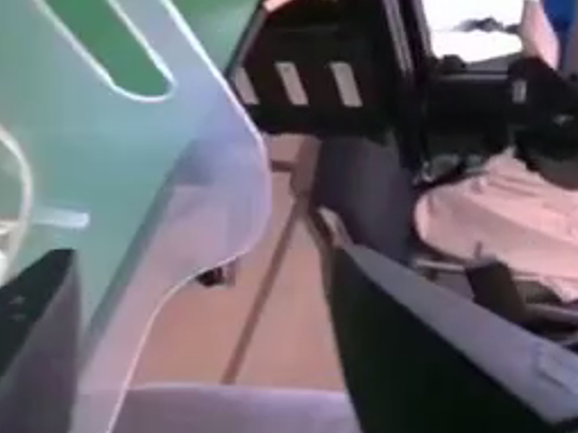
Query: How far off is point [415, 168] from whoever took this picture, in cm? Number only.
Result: 63.2
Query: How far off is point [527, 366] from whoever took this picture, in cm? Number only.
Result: 7.5
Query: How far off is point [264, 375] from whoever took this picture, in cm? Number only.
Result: 211.2
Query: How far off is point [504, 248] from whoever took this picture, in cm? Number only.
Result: 158.4
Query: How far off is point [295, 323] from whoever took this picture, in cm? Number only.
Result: 216.1
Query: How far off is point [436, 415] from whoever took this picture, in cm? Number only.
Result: 8.2
